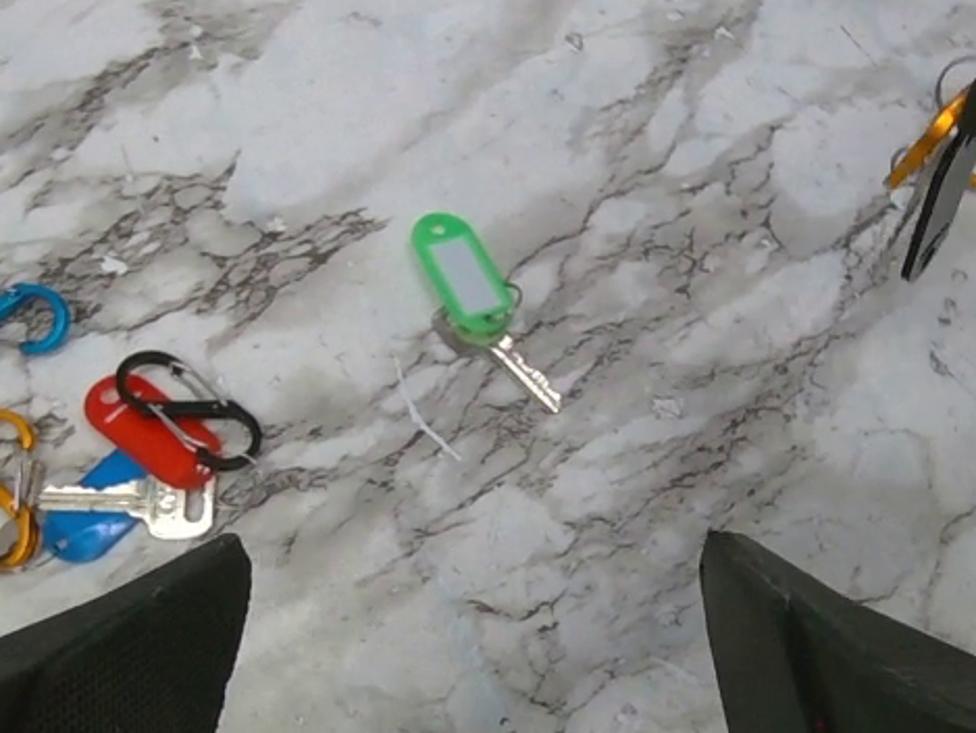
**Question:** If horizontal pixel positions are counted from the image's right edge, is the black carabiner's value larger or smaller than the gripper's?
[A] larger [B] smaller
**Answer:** A

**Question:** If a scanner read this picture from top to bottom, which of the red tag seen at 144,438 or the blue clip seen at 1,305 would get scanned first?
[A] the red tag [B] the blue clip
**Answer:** B

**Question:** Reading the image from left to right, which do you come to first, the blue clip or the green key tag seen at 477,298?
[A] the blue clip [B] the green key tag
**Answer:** A

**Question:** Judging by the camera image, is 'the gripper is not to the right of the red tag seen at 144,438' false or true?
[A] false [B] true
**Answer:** A

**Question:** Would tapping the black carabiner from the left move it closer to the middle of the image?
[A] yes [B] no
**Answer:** A

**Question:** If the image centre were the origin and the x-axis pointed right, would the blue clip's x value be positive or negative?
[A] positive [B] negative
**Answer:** B

